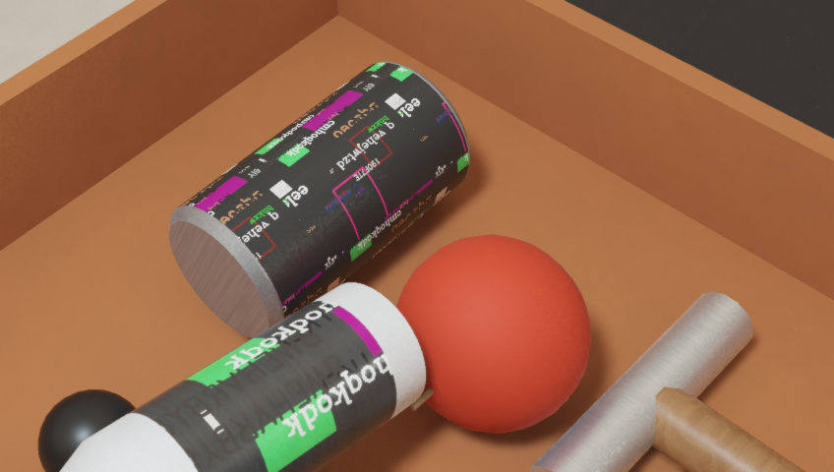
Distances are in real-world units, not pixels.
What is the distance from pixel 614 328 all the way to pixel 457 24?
0.559 feet

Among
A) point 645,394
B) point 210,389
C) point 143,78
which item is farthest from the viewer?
point 143,78

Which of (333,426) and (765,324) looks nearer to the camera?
(333,426)

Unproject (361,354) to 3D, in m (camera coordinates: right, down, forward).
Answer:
(-0.019, 0.040, 0.441)

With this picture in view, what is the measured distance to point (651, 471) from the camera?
1.628 feet

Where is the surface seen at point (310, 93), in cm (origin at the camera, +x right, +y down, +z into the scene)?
(-5.3, -7.0, 64.1)

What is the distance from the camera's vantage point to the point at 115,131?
59.4 cm

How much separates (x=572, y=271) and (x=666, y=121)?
76mm

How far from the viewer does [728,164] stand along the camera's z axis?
0.546 m

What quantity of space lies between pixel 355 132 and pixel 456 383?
121mm

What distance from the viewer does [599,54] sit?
0.560 m

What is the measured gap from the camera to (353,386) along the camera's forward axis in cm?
43.7

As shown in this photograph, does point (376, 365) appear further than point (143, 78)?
No

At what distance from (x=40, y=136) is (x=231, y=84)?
0.372ft

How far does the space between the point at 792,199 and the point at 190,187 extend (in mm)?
268

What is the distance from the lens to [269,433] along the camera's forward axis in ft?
1.361

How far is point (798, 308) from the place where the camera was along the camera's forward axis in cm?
54.7

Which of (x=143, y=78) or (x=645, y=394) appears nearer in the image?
(x=645, y=394)

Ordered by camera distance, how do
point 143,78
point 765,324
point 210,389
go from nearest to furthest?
point 210,389
point 765,324
point 143,78

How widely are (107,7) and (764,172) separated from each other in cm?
129.1

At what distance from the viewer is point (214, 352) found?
537 mm

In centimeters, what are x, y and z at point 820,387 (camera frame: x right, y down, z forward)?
(16.2, 6.1, 52.1)

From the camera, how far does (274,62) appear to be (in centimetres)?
65.7
